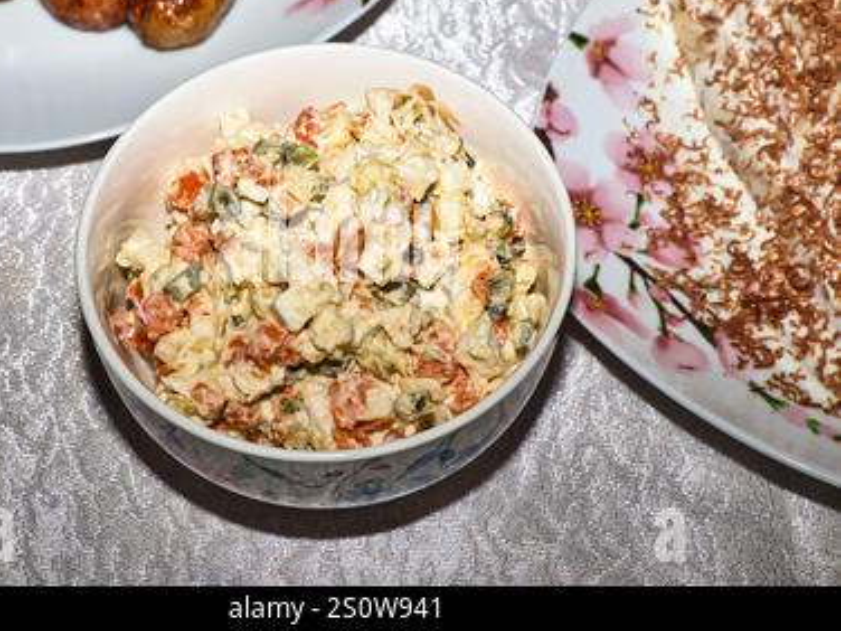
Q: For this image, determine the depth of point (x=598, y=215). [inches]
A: The estimated depth of point (x=598, y=215) from the camera is 26.1 inches.
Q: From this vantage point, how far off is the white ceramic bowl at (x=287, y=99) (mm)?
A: Seen from the camera, the white ceramic bowl at (x=287, y=99) lies at a depth of 636 millimetres.
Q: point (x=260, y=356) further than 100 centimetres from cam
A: No.
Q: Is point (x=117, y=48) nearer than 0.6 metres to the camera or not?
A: No.
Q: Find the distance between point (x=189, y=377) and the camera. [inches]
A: The estimated depth of point (x=189, y=377) from the camera is 23.1 inches.
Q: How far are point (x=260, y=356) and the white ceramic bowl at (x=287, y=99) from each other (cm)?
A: The distance from point (x=260, y=356) to the white ceramic bowl at (x=287, y=99) is 9.6 centimetres.
